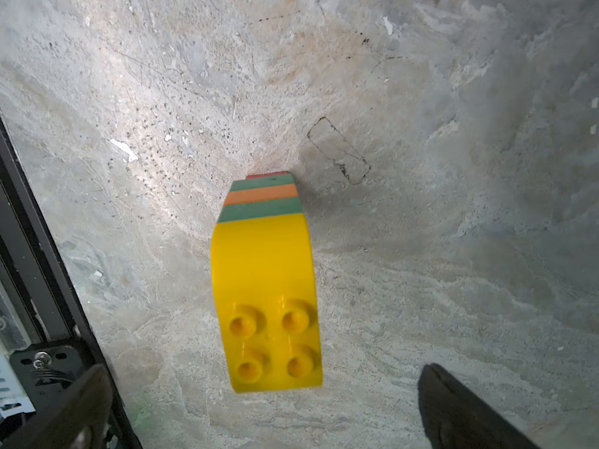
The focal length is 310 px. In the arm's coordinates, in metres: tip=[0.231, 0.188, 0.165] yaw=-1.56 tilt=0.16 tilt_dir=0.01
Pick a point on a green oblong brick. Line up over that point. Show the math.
Green oblong brick: at (288, 205)
Spot straight below the gripper: (259, 367)
Offset right in the image ≈ 0.010 m
Offset up in the image ≈ 0.043 m
Image right, in the arm's axes = (cos(yaw), sin(yaw)) = (cos(-1.56), sin(-1.56)) = (0.011, -1.000)
Image up, in the arm's axes = (-sin(yaw), cos(yaw)) = (1.000, 0.011)
Move = offset right * image right + offset up * image up = 0.010 * (0.011, -1.000) + 0.043 * (1.000, 0.011) = (0.043, -0.010) m
Target = tip + move = (0.231, 0.188) + (0.043, -0.010) = (0.274, 0.178) m
Distance to move = sqrt(0.043^2 + (-0.010)^2) = 0.044 m
Lined up before the move (within 0.02 m)? 0.044 >= 0.02, so no
